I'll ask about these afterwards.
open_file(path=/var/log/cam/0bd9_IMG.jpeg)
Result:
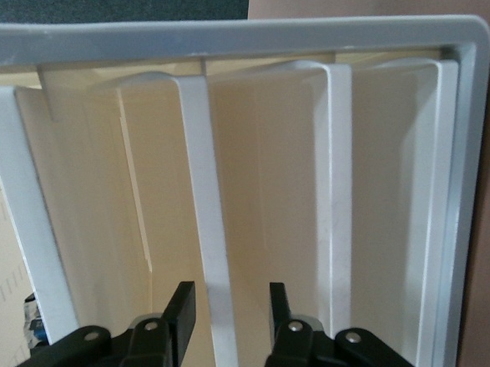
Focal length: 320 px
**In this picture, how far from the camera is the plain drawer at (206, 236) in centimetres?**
Around 14.7 cm

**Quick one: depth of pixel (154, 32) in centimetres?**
Around 12.1 cm

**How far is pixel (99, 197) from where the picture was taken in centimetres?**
Around 20.4 cm

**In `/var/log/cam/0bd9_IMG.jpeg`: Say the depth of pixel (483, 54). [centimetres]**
Around 16.4 cm

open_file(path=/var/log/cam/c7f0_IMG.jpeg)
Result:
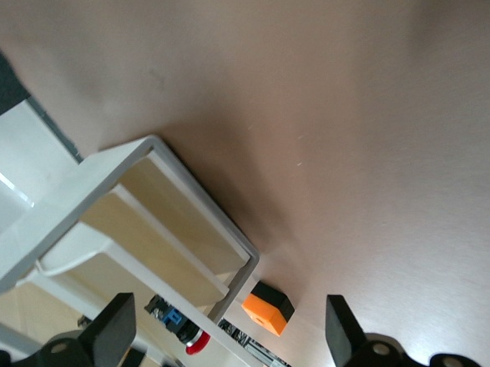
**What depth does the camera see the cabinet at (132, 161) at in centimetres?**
Around 42.5 cm

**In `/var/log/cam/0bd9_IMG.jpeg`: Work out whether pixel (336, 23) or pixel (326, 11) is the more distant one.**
Pixel (326, 11)

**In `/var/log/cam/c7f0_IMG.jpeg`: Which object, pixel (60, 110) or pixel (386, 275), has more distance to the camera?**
Pixel (60, 110)

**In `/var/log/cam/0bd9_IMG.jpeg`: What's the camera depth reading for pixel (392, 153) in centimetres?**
Around 21.6 cm

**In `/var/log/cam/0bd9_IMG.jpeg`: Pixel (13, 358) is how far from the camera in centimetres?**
Around 20.9 cm

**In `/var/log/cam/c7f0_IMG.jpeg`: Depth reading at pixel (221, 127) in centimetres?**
Around 34.7 cm

